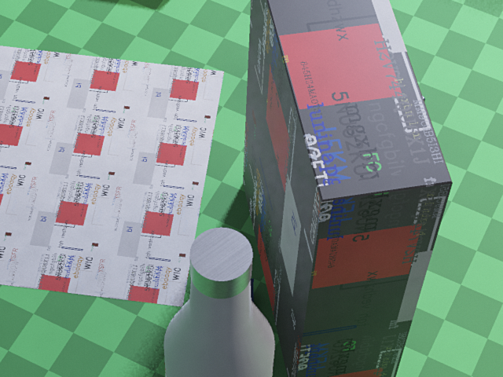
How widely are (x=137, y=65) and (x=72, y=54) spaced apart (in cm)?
5.2

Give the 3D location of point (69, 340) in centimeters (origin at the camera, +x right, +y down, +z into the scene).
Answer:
(-12.1, 10.1, 80.9)

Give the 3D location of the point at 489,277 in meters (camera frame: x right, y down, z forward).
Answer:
(0.165, 0.062, 0.847)

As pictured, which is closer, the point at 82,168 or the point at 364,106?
the point at 364,106

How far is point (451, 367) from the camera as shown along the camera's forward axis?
2.647 feet

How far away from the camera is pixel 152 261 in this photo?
0.845 m

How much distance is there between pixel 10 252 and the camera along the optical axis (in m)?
0.846

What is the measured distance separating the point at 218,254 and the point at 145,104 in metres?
0.363

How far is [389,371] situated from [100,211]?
237 millimetres

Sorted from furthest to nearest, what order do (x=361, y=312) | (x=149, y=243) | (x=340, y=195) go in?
1. (x=149, y=243)
2. (x=361, y=312)
3. (x=340, y=195)

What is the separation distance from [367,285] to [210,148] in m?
0.259

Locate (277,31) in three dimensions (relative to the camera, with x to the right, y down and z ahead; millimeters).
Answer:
(14, -85, 659)

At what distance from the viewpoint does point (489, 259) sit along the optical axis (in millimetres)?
855

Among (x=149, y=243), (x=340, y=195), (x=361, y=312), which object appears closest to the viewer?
(x=340, y=195)

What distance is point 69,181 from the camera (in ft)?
2.892

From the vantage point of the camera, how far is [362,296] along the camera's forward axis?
687 millimetres

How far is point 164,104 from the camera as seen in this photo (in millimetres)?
924

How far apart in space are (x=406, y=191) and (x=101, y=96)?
15.02 inches

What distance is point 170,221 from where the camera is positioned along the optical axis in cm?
86.5

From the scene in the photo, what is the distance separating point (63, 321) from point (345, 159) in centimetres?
28.8

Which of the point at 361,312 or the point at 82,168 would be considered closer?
the point at 361,312

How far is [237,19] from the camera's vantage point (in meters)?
0.977

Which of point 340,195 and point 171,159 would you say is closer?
point 340,195
